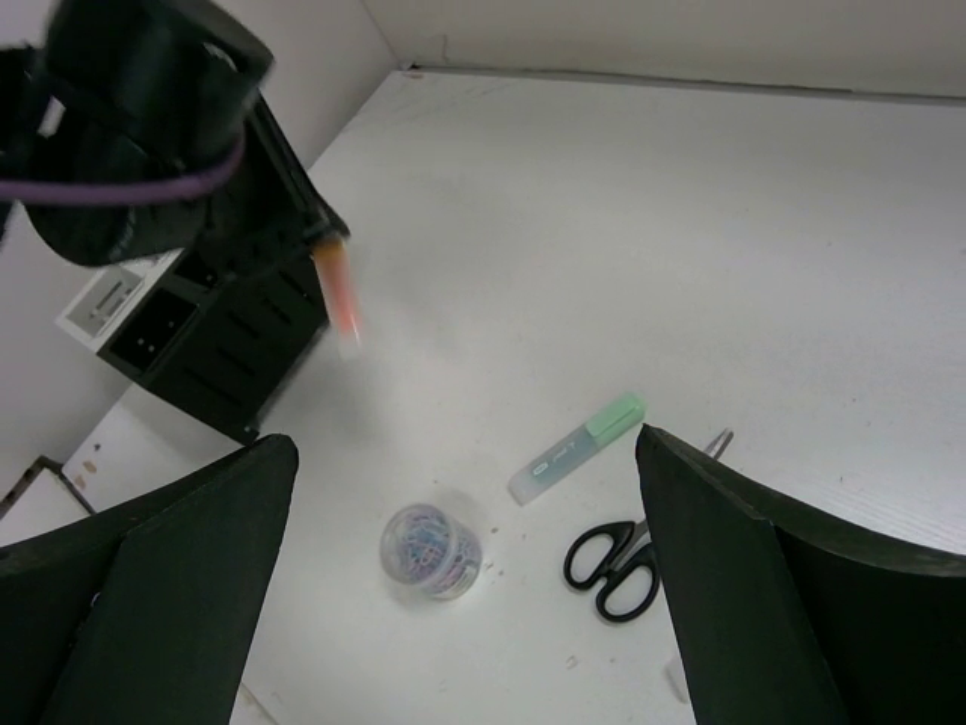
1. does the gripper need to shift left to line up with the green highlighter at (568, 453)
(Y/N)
N.
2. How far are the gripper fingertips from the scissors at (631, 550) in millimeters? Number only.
299
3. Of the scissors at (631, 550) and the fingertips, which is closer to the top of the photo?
The fingertips.
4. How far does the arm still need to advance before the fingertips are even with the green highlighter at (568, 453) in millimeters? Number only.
159
